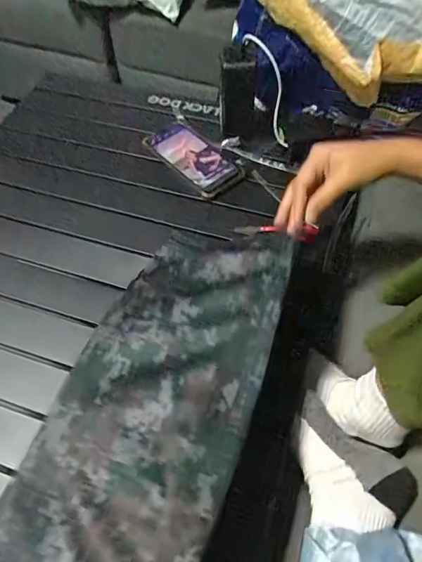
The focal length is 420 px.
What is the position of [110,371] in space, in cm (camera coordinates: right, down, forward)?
(-10.1, 9.2, 42.1)

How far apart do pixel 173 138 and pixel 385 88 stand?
1.141 ft

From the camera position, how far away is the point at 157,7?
935mm

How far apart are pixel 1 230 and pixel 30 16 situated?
856mm

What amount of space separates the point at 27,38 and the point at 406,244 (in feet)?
3.893

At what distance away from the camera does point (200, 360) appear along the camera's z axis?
16.06 inches

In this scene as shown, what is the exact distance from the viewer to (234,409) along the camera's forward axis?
0.364m

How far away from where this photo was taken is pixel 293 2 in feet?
1.816

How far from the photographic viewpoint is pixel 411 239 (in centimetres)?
61.5

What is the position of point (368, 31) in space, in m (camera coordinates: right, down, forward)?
(0.274, -0.433, 0.726)

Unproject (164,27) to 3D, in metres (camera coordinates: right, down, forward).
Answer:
(-0.108, -0.592, 0.977)

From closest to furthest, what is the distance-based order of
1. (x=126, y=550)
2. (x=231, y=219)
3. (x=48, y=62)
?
(x=126, y=550), (x=231, y=219), (x=48, y=62)

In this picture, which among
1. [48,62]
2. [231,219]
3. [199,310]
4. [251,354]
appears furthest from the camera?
[48,62]

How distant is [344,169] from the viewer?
0.439 m

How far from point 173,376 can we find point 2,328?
0.252m

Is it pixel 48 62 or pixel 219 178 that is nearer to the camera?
pixel 219 178

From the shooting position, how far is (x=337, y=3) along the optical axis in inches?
27.36

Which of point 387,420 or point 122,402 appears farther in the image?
point 387,420

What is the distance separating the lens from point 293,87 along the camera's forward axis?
2.166ft

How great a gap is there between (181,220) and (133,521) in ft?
1.292

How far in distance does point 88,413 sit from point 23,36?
1.218 metres

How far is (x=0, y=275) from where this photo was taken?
0.554 meters

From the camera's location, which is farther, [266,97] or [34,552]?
[266,97]
